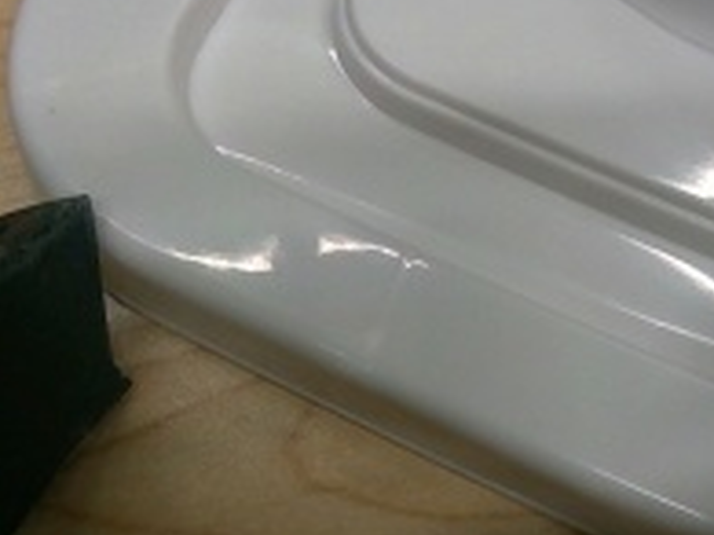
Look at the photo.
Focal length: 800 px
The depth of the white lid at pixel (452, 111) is 10.9 cm.
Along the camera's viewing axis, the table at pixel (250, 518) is 9.9 cm out.
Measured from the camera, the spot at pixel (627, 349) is 9.3 cm away.
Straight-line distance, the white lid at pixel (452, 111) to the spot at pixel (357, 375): 4.0 cm.
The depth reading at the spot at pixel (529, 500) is 9.6 cm.
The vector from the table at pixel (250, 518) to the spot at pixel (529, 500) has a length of 3.3 cm.
